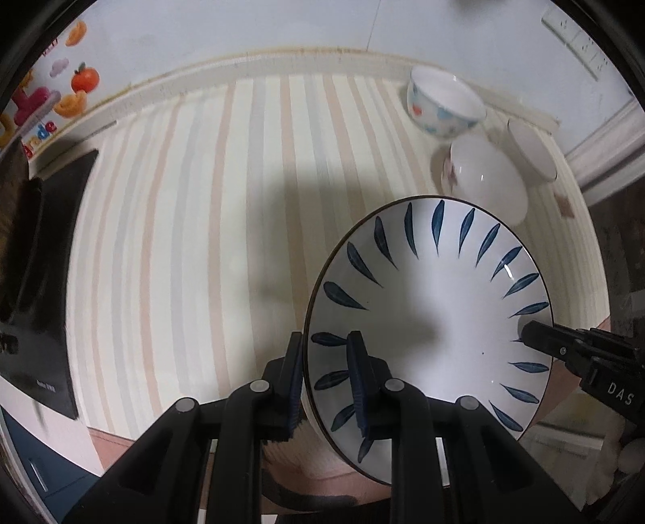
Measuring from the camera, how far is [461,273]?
0.602ft

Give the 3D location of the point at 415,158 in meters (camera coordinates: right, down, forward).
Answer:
(0.118, -0.151, 0.281)

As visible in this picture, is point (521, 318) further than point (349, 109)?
No

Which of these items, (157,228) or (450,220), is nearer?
(450,220)

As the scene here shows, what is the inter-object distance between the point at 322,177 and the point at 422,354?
20.9cm

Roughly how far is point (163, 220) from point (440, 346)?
12.43 inches

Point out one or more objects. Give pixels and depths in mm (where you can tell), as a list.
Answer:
- plain white bowl [484,177]
- black cooktop [40,282]
- striped counter [194,226]: 242 mm

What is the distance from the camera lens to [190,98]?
0.906 feet

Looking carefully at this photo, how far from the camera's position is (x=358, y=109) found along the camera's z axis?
0.289 metres

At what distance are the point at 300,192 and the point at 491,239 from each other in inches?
7.73

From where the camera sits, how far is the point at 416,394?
7.0 cm

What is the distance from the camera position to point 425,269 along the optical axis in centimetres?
18.2

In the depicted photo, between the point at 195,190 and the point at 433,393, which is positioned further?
the point at 195,190

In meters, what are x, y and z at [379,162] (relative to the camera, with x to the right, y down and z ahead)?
(0.067, -0.136, 0.273)

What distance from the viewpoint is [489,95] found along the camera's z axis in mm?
303

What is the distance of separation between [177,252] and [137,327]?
10.1 cm

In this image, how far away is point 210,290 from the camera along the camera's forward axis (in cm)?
23.2

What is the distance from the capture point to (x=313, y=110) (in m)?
0.282
